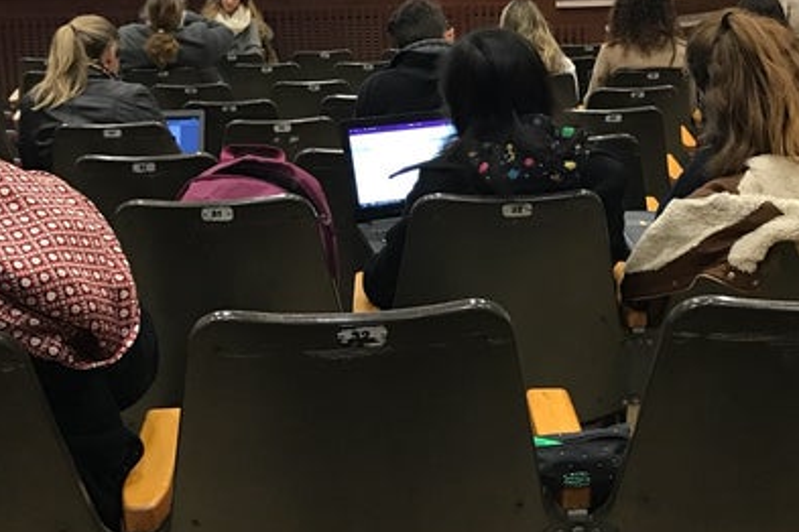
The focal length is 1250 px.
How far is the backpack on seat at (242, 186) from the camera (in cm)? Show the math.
Edge pixels: (181, 194), (337, 274)
Physical span ≈ 38.1 cm
Apparent span = √((337 − 181)² + (274 − 194)²) = 175 px
Depth = focal length × physical span / apparent span = 1250 × 38.1 / 175 = 272.1 cm
